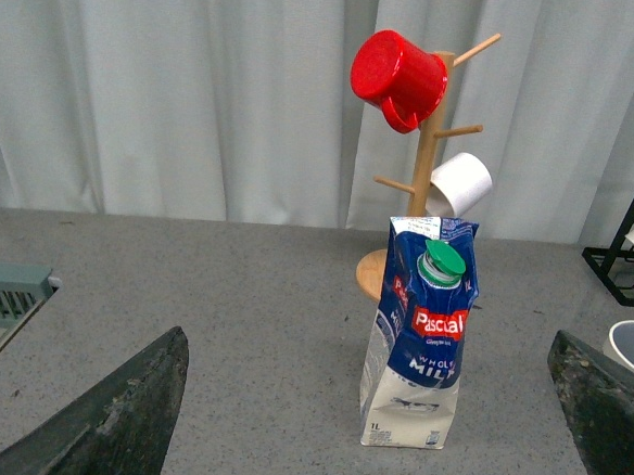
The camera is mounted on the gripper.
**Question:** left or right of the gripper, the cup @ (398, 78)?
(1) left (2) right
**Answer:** 2

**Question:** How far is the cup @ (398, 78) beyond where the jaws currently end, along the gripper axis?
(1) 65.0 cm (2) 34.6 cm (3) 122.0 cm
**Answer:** 2

